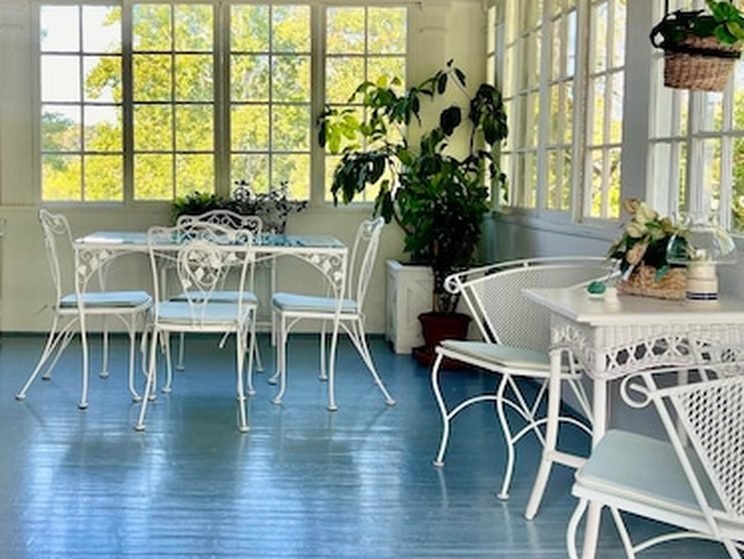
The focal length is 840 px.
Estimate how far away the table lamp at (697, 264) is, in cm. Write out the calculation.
Endpoints: (701, 219), (701, 301)
True size ≈ 27.6 cm
Size in pixels = 301 − 219 = 82 px
Distance from the camera = focal length × true size / size in pixels = 840 × 27.6 / 82 = 282.7 cm
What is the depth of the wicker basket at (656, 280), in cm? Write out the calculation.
Endpoints: (620, 280), (686, 286)
True size ≈ 22.6 cm
Size in pixels = √((686 − 620)² + (286 − 280)²) = 66 px
Distance from the camera = focal length × true size / size in pixels = 840 × 22.6 / 66 = 287.6 cm
